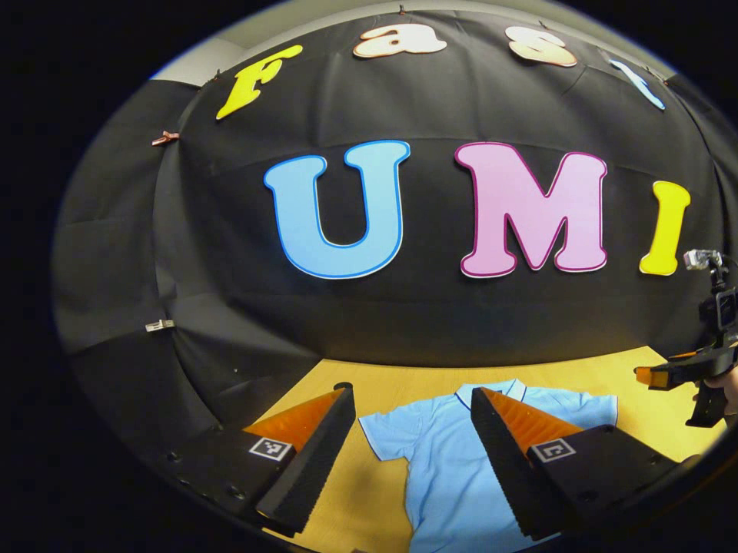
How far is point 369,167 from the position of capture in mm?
457

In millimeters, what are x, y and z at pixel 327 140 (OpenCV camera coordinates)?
(-110, -334, 467)

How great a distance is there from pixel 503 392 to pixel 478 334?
0.579 feet

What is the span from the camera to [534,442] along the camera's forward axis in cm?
5.9

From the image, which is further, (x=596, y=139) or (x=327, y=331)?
(x=327, y=331)

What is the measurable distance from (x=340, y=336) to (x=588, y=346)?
0.69 m

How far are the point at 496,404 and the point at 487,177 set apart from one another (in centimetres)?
44.8

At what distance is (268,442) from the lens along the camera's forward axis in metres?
0.07

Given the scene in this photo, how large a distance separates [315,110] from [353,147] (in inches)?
6.85

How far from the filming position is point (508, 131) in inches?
14.15

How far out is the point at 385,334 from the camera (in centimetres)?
60.3

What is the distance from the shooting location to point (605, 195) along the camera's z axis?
0.32 metres

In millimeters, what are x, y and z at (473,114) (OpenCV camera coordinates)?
(187, -382, 371)

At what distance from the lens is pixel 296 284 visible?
59.2 centimetres

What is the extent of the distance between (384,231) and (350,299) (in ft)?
0.65

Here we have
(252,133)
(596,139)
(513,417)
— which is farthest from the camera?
(252,133)

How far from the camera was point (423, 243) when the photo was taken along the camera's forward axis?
0.48 metres

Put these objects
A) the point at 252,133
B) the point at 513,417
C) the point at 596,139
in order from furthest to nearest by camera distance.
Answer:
the point at 252,133 → the point at 596,139 → the point at 513,417

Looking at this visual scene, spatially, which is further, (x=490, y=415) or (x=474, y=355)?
(x=474, y=355)

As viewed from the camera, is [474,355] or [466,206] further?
[474,355]

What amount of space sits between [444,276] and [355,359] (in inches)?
15.61

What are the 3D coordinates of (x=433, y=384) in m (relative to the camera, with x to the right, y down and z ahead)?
(0.152, 0.312, 0.560)

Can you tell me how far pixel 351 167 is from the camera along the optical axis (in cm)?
46.8
